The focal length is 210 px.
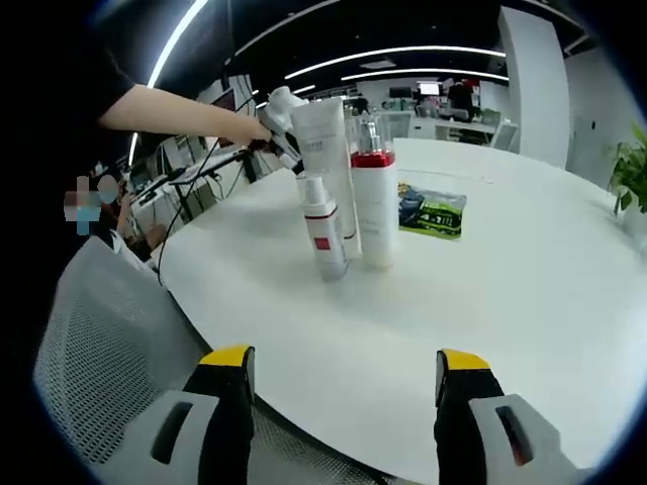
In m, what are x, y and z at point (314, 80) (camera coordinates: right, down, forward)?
(-0.568, -4.528, 4.249)

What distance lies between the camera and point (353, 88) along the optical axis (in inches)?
175.21

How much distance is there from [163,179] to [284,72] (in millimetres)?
4985

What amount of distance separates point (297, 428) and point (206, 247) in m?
0.373

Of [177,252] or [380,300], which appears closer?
[380,300]

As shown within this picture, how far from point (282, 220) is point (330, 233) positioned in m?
0.218

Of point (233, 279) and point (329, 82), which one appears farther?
point (329, 82)

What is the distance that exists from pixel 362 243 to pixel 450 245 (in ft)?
0.410

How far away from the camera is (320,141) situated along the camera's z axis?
0.189m

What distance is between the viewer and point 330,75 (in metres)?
4.189

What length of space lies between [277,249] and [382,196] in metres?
0.191

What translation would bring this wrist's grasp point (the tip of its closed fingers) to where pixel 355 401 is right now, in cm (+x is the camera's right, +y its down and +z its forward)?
(0.3, 5.9, 0.6)

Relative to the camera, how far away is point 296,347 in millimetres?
182

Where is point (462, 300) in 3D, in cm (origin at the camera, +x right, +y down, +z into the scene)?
(12.8, 4.9, 18.6)

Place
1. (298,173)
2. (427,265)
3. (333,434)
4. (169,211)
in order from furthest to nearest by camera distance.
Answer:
1. (169,211)
2. (298,173)
3. (427,265)
4. (333,434)

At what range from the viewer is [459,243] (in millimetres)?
257

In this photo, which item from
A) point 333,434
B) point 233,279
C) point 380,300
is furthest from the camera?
point 233,279

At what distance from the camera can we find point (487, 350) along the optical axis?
13.8 cm

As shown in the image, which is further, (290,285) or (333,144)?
(290,285)

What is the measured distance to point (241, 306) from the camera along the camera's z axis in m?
0.232

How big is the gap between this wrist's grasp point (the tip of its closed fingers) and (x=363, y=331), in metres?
0.061

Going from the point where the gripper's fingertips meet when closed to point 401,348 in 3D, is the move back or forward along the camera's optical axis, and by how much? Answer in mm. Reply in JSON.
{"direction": "forward", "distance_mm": 36}

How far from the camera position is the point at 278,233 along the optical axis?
1.166 feet

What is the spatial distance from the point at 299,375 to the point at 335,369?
0.031 m

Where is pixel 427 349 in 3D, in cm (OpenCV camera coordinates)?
(7.7, 8.3, 15.7)

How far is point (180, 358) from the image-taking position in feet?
0.603

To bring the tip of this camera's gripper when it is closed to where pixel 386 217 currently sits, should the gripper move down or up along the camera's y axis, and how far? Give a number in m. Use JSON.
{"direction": "up", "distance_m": 0.089}
